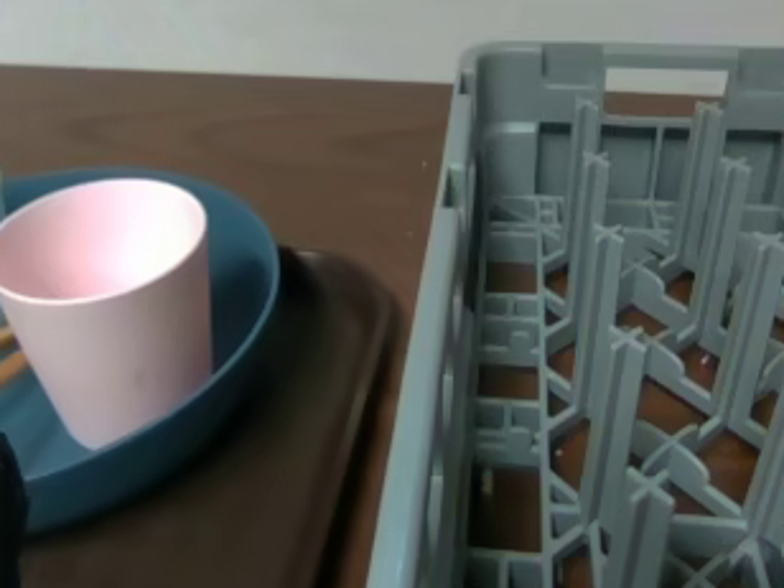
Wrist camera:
1. From this photo, how wide is the pinkish-white cup?
[A] 0.065 meters
[B] 0.040 meters
A
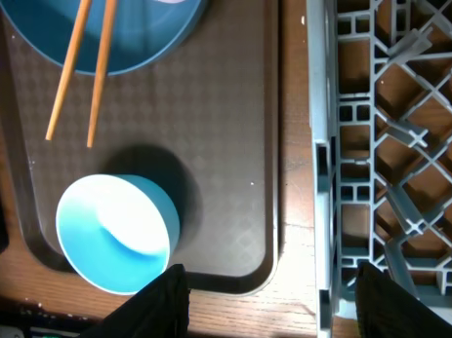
2. From this photo, how wide is the light blue cup at (x=116, y=220)?
[A] 0.191 meters
[B] 0.120 meters
B
